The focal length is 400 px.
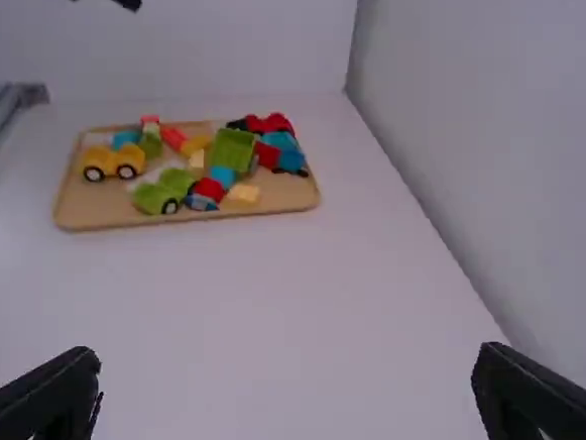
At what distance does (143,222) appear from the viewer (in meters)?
0.536

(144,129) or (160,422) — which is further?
(144,129)

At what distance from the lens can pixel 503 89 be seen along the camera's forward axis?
0.457 metres

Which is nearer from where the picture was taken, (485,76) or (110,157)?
(485,76)

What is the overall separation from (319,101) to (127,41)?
1.305ft

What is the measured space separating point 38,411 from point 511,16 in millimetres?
531

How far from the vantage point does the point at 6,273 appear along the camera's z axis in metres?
0.463

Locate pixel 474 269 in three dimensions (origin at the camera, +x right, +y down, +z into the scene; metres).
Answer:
(0.245, 0.067, 0.535)

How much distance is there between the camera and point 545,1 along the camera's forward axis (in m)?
0.394

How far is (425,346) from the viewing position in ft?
1.426

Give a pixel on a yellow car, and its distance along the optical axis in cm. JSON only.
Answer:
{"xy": [114, 163], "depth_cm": 59.8}

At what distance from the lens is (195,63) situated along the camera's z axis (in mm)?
795

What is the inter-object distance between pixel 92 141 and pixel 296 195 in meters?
0.369

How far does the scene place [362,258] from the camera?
52.5 centimetres

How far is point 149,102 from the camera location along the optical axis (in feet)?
2.656

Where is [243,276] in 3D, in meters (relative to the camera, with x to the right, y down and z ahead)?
(-0.061, 0.069, 0.488)

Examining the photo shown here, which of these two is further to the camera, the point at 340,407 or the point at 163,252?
the point at 163,252

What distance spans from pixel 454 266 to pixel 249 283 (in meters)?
0.272
